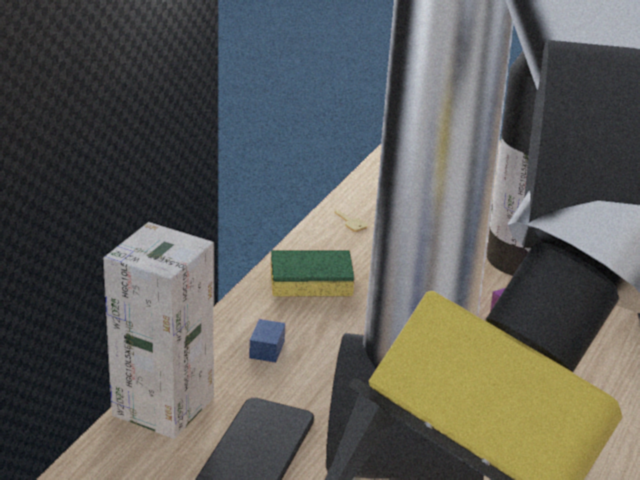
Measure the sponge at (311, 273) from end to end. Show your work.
Physical size: about 8.9 cm
Edges: (271, 273), (353, 273)
Size in the image = 353 - 271 = 82 px
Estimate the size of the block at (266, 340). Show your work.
Physical size: about 4.3 cm
Edges: (263, 360), (270, 321)
Size in the image = sqrt((270 - 263)^2 + (360 - 321)^2) = 40 px
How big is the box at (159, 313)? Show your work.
Physical size: about 19.4 cm
Edges: (159, 225), (159, 432)
Size in the image = 432 - 225 = 207 px
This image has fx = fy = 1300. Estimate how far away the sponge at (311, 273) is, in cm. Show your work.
Depth = focal length * physical size / size in the image = 1300 * 8.9 / 82 = 141.1 cm
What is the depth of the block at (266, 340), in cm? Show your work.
Depth = focal length * physical size / size in the image = 1300 * 4.3 / 40 = 139.8 cm
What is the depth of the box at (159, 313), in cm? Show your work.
Depth = focal length * physical size / size in the image = 1300 * 19.4 / 207 = 121.8 cm
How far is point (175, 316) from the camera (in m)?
1.148
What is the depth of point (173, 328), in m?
1.150
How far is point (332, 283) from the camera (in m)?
1.419
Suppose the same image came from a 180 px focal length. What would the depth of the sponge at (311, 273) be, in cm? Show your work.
Depth = focal length * physical size / size in the image = 180 * 8.9 / 82 = 19.5 cm
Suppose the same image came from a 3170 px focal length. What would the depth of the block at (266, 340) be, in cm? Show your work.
Depth = focal length * physical size / size in the image = 3170 * 4.3 / 40 = 340.8 cm
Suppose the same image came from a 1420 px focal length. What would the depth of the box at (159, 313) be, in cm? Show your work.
Depth = focal length * physical size / size in the image = 1420 * 19.4 / 207 = 133.1 cm
